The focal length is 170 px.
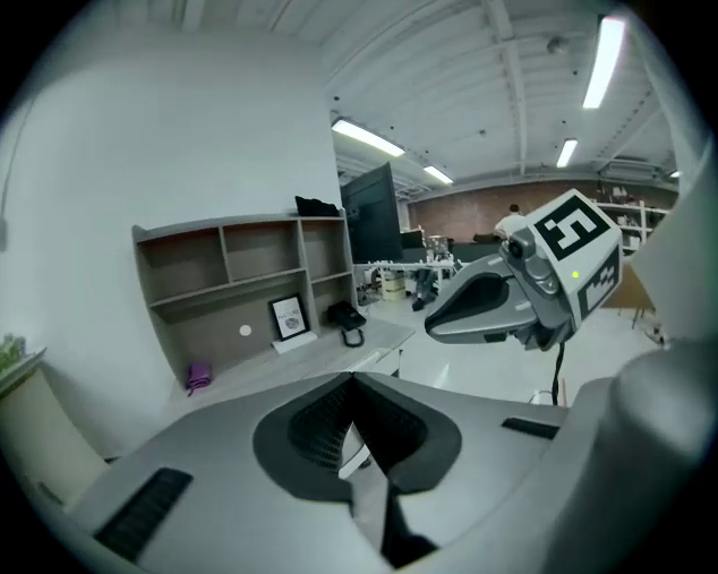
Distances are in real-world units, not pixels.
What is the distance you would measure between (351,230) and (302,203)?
764 millimetres

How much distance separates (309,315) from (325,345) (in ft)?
0.595

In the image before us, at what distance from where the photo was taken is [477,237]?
248.0cm

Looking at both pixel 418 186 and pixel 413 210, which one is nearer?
pixel 418 186

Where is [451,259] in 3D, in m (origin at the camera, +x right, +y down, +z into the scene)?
(1.436, -0.425, 2.460)

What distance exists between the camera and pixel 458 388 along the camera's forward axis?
3.659 ft

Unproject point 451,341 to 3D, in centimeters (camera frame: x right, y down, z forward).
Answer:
(9.1, 5.3, 15.3)

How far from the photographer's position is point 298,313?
814 mm

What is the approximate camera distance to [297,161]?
73.0 centimetres

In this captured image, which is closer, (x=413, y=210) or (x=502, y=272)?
(x=502, y=272)

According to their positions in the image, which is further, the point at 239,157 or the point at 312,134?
the point at 312,134

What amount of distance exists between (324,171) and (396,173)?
3710 mm

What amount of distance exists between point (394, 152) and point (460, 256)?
5.720 ft

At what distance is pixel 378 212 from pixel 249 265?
3.097 feet

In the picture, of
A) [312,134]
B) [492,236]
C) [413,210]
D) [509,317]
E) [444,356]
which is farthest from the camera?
[413,210]

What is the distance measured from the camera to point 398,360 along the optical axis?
2.453 ft

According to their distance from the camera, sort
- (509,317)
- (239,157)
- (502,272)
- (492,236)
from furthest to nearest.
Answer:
(492,236) → (239,157) → (502,272) → (509,317)

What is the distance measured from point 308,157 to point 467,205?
5183 mm

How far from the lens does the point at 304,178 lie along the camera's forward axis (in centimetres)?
77.1

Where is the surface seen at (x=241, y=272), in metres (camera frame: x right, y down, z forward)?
(-0.493, -0.063, 0.632)

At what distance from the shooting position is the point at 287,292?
2.578 ft

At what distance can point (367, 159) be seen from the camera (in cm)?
286.0

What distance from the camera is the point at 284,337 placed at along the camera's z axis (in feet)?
2.499
